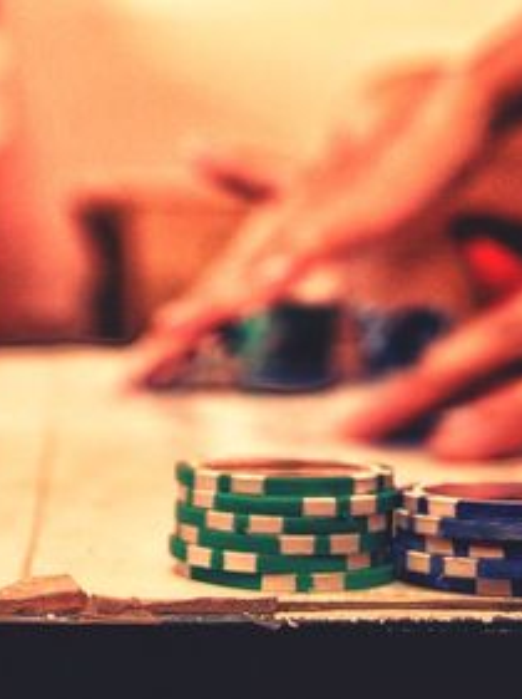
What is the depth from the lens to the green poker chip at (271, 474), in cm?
45.7
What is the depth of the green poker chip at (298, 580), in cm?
44.3
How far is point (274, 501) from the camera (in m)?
0.449
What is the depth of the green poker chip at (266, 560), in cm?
44.4
